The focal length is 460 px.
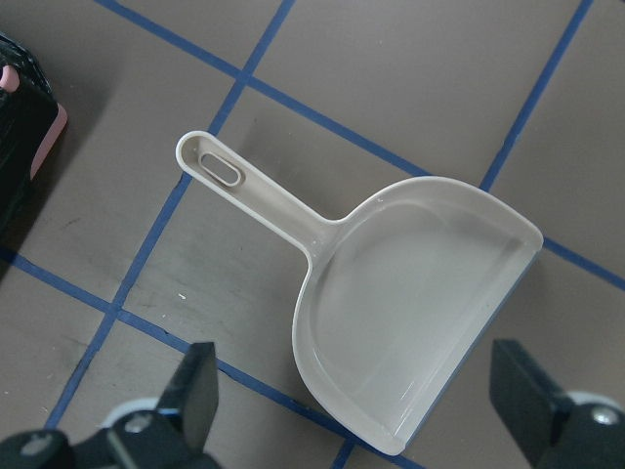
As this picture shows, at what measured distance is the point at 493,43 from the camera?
1.363ft

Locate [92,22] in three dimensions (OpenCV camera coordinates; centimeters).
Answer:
(-20.4, -18.8, 40.6)

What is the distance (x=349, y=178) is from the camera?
41.0cm

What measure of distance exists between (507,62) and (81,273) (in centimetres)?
42.7

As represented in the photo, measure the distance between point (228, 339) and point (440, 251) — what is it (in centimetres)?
20.5

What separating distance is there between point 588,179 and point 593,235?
0.170 feet

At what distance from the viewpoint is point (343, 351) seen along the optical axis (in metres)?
0.406

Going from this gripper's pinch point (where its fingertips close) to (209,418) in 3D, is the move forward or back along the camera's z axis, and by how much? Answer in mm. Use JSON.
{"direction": "back", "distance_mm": 25}

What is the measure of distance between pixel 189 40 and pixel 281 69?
0.086 meters

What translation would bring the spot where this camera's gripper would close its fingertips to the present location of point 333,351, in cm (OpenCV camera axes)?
(0.0, 6.6, 24.7)

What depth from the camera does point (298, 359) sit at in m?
0.351

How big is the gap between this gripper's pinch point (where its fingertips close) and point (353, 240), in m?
0.252

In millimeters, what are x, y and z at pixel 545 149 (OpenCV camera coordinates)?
(205, -76, 415)

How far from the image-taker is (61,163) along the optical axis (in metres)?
0.403

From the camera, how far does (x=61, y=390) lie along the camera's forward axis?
400 mm

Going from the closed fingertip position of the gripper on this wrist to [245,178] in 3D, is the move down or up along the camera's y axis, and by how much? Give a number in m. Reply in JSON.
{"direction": "up", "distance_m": 0.080}

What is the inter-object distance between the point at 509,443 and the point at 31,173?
482 millimetres

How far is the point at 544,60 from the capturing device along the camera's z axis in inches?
16.40

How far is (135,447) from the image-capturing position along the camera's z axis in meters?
0.089

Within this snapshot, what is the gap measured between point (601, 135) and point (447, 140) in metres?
0.142

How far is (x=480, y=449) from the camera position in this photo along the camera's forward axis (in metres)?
0.411

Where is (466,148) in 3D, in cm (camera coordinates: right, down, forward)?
(13.2, -7.7, 41.3)
